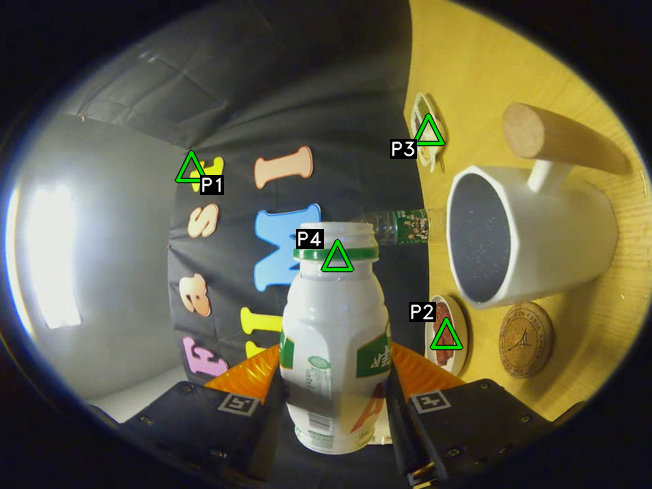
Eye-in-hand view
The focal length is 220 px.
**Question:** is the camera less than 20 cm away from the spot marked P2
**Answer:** no

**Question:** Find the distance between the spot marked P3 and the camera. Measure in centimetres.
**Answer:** 35.8

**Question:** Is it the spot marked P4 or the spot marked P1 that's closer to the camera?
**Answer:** spot marked P4

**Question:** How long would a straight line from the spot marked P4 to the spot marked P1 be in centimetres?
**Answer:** 147.0

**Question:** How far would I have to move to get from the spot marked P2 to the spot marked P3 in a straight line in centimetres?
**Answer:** 44.6

